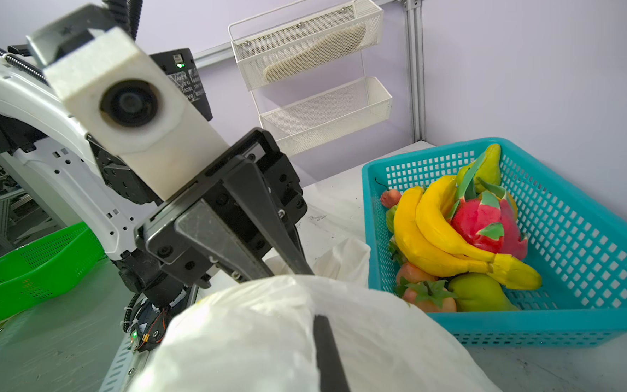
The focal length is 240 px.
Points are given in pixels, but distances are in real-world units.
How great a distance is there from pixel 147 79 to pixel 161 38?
2.051 feet

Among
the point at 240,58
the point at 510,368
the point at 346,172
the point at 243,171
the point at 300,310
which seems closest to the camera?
the point at 300,310

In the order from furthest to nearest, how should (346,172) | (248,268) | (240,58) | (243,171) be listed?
(346,172) > (240,58) > (243,171) > (248,268)

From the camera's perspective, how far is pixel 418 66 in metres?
0.701

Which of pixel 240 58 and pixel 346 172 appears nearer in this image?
pixel 240 58

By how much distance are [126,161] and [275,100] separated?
0.593 meters

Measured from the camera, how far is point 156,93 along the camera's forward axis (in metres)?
0.095

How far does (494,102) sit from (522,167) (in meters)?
0.217

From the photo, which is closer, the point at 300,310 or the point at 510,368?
the point at 300,310

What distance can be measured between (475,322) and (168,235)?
256 mm

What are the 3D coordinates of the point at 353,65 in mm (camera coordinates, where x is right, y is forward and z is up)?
(114, 670, 346)

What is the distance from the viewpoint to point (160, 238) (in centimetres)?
12.8

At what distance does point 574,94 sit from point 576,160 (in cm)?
10.4

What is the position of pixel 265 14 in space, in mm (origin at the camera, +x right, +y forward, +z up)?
(-117, 572, 415)

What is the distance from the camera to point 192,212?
127 mm

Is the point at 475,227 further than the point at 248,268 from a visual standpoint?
Yes

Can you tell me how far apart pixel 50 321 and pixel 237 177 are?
771 mm

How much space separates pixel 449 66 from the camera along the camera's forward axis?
607mm

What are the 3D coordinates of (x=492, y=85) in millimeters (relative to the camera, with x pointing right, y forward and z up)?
(383, 514, 222)

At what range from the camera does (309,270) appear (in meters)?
0.112

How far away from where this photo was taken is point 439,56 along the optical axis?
2.061 ft

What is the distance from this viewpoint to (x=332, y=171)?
0.797 m

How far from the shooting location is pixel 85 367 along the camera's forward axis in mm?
421
